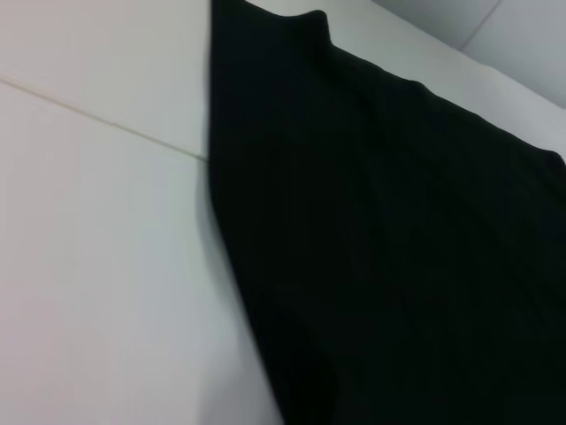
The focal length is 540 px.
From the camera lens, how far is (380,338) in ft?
0.935

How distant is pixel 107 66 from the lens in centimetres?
33.8

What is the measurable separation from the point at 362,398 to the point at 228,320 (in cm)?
7.1

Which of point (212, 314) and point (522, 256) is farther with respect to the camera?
point (522, 256)

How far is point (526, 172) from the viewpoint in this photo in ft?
2.013

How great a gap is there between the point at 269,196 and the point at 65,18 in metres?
0.179

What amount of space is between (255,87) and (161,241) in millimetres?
199

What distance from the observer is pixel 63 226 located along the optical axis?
0.235 metres

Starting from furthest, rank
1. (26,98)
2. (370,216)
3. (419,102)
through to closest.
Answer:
(419,102) → (370,216) → (26,98)

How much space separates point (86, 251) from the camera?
232mm

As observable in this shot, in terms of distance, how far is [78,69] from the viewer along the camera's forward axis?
12.63 inches

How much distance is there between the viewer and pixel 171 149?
313mm

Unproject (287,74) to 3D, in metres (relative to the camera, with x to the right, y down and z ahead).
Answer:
(0.009, -0.121, 0.465)

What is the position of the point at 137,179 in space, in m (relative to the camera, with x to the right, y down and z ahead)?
(-0.072, -0.019, 0.281)

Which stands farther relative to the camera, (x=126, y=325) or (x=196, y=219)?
(x=196, y=219)

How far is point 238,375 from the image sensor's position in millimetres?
224

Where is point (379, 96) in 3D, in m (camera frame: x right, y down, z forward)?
(0.102, -0.118, 0.537)

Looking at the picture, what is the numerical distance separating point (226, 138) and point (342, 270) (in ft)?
0.375

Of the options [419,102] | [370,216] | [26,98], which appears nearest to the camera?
[26,98]

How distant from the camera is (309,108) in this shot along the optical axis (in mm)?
440

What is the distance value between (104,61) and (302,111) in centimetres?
15.6

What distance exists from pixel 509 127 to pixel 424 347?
511 mm

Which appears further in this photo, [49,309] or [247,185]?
[247,185]
